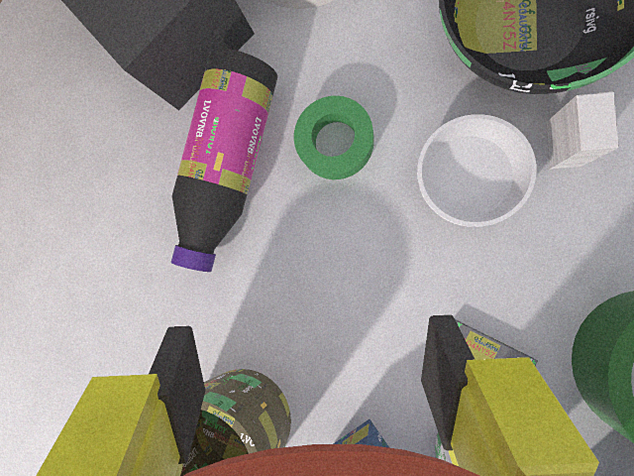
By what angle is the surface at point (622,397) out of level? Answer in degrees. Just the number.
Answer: 0
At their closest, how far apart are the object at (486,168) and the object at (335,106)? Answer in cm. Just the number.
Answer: 3.5
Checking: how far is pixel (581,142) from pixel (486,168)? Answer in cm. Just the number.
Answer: 6.3
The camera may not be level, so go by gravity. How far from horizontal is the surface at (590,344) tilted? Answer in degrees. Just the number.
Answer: 90
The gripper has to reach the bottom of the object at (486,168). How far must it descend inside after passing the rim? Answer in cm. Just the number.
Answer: 2.0
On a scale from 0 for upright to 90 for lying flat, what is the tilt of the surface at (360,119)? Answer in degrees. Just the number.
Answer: 90
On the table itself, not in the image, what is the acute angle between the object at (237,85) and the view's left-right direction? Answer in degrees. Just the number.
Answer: 75
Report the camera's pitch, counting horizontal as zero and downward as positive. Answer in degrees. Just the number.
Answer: 80
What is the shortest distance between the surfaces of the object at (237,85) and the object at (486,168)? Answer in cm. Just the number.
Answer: 11.5
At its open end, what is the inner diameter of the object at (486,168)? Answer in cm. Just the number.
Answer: 7.1
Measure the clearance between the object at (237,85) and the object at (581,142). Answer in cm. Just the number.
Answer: 19.6
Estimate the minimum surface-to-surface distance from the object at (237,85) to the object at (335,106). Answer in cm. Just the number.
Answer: 2.2
